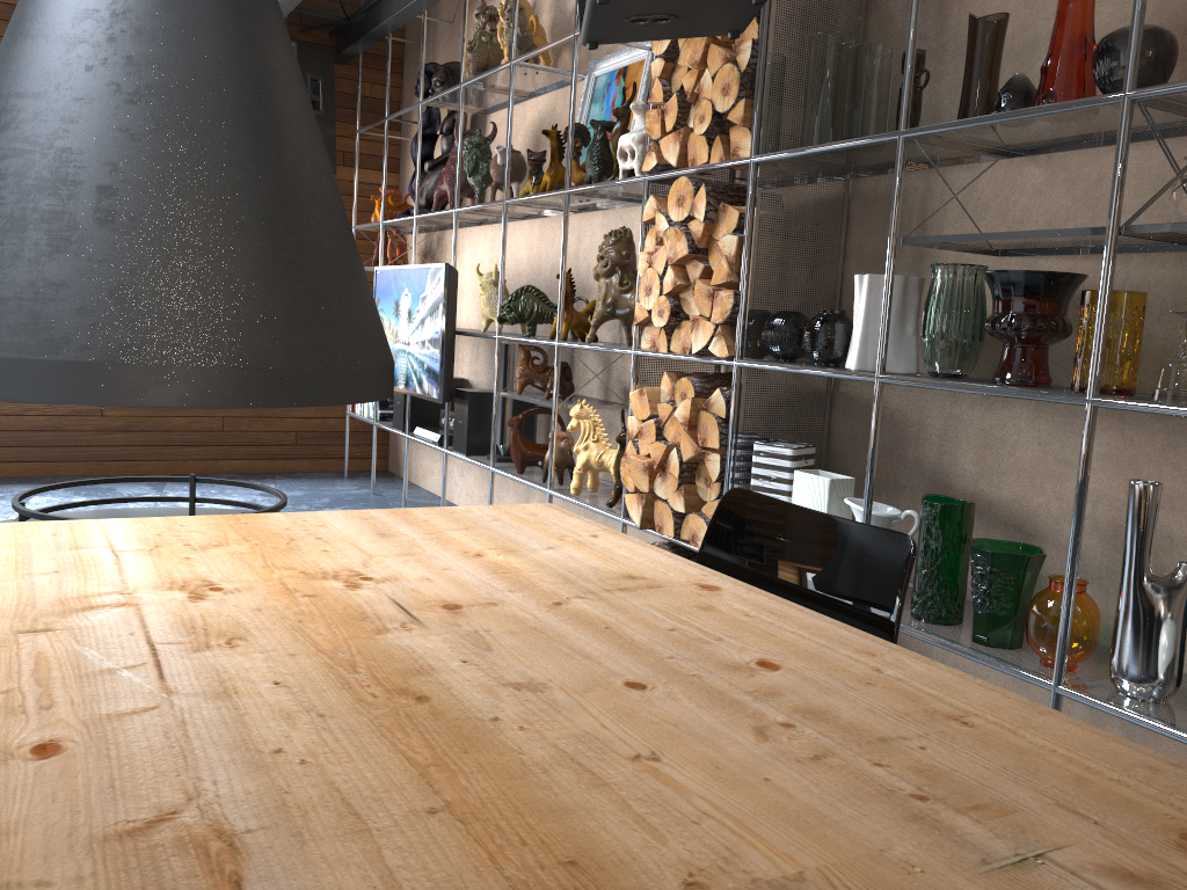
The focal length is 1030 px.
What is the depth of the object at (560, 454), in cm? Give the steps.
Opposite edges: (569, 432), (558, 485)
True size: about 21.8 cm
Size in pixels = sqrt((569 - 558)^2 + (485 - 432)^2) = 54 px
Distance from the camera = focal length * true size / size in pixels = 1030 * 21.8 / 54 = 415.8 cm
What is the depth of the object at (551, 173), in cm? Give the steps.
Opposite edges: (526, 182), (583, 182)
True size: about 24.0 cm
Size in pixels = 583 - 526 = 57 px
Distance from the camera = focal length * true size / size in pixels = 1030 * 24.0 / 57 = 433.7 cm
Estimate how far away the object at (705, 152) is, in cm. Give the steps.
Opposite edges: (647, 157), (749, 154)
True size: about 32.8 cm
Size in pixels = sqrt((749 - 647)^2 + (157 - 154)^2) = 102 px
Distance from the camera = focal length * true size / size in pixels = 1030 * 32.8 / 102 = 331.2 cm
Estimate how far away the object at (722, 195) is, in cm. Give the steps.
Opposite edges: (692, 203), (746, 203)
True size: about 16.4 cm
Size in pixels = 746 - 692 = 54 px
Distance from the camera = focal length * true size / size in pixels = 1030 * 16.4 / 54 = 312.8 cm
